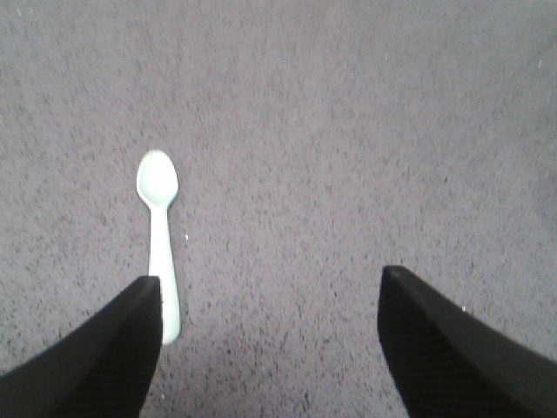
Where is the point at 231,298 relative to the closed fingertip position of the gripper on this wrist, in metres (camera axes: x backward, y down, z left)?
(-0.205, 0.050, 0.028)

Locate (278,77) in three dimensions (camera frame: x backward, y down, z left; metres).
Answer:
(-0.469, -0.124, -0.011)

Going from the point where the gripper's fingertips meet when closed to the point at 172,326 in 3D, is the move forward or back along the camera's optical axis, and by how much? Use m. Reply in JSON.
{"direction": "forward", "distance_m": 0.179}

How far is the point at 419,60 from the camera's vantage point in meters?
0.54

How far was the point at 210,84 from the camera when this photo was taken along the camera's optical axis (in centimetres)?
43.9

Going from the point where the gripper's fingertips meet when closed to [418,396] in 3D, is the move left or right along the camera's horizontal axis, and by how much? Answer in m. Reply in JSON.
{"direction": "right", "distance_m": 0.033}

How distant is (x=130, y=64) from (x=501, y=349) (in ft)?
1.39

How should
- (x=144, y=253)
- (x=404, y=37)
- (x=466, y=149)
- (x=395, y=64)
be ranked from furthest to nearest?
(x=404, y=37) → (x=395, y=64) → (x=466, y=149) → (x=144, y=253)

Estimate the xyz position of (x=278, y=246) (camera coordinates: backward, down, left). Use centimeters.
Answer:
(-35.8, 4.5, -0.9)

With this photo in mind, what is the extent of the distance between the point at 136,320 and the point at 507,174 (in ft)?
1.52

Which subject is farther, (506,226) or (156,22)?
(156,22)

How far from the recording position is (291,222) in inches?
14.66

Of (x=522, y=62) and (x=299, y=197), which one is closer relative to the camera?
(x=299, y=197)

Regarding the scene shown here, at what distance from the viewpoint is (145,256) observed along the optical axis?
1.074 feet

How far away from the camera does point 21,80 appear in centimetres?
39.1

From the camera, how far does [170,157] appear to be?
0.38 meters

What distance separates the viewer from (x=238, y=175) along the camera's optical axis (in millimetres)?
387

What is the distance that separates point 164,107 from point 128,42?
0.10m

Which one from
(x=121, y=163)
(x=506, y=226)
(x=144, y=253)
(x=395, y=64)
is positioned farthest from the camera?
(x=395, y=64)

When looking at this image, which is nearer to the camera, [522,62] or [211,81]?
[211,81]

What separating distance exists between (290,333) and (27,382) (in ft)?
0.88

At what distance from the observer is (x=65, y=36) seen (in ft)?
1.42

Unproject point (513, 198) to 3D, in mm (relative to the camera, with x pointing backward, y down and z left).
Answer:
(-444, 6, -249)

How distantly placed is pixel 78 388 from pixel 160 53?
42.5cm

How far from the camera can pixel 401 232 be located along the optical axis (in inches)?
15.43

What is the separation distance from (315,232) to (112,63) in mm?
258

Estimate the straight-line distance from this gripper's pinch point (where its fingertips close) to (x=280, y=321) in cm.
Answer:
21.4
